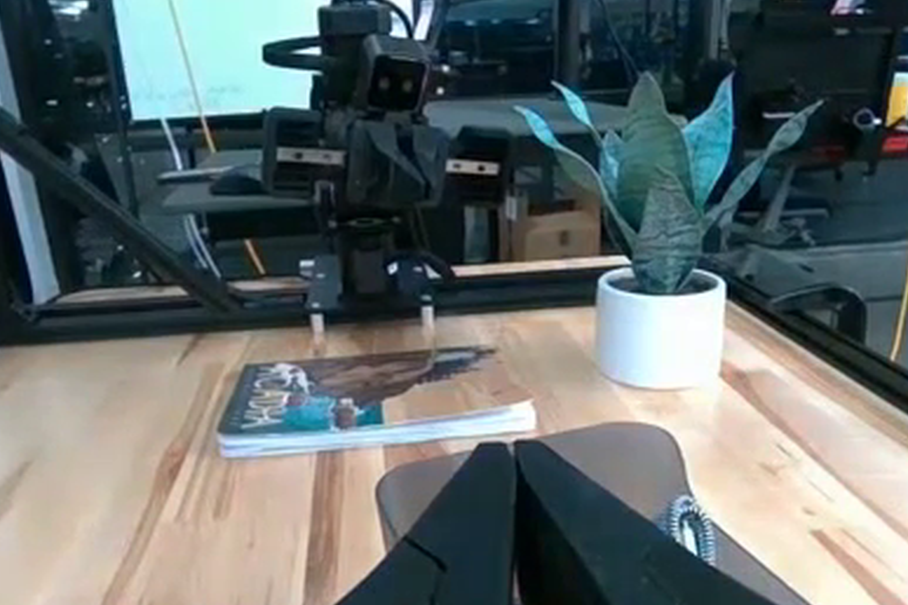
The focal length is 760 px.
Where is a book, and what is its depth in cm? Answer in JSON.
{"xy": [439, 395], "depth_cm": 55.6}
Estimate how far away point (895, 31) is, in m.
2.165
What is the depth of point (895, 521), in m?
0.407
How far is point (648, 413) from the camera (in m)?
0.538
